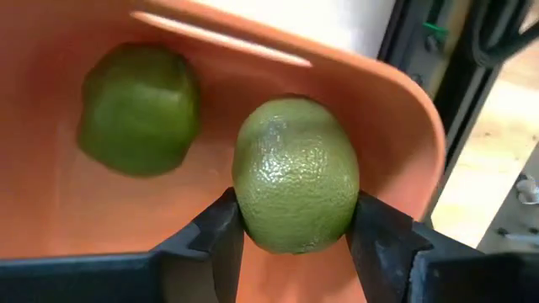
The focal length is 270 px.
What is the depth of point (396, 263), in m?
0.067
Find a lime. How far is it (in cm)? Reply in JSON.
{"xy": [294, 172], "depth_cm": 8.1}
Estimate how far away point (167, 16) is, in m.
0.060
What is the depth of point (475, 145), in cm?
22.5
